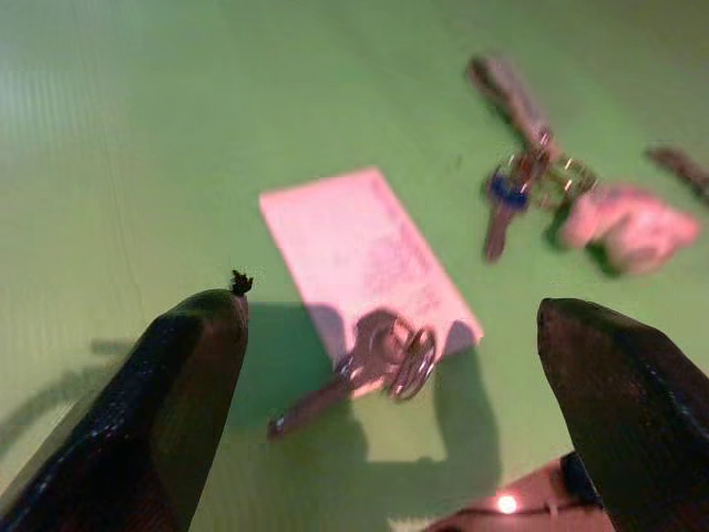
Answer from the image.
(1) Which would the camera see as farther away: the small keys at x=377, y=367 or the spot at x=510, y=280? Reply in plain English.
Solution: As for the small keys at x=377, y=367 and the spot at x=510, y=280, the farther away is the spot at x=510, y=280.
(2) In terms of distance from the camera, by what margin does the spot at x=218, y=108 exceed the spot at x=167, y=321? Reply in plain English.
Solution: Along the optical axis, the spot at x=218, y=108 lies beyond the spot at x=167, y=321 by 12.0 cm.
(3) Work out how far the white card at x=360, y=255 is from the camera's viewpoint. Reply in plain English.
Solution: The camera's distance to the white card at x=360, y=255 comes out to 16.6 cm.
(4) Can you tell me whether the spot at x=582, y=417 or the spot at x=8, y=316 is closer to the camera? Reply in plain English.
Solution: Checking the spot at x=582, y=417 against the spot at x=8, y=316, the one with less depth is the spot at x=582, y=417.
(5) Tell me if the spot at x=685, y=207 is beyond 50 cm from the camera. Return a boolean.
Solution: false
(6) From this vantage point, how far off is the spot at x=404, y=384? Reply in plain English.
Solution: Seen from the camera, the spot at x=404, y=384 lies at a depth of 14.0 cm.
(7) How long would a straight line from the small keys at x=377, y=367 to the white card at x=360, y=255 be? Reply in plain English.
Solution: The real-world distance between the small keys at x=377, y=367 and the white card at x=360, y=255 is approximately 4.3 cm.
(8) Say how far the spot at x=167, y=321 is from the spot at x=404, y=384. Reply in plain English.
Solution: The distance from the spot at x=167, y=321 to the spot at x=404, y=384 is 8.3 cm.
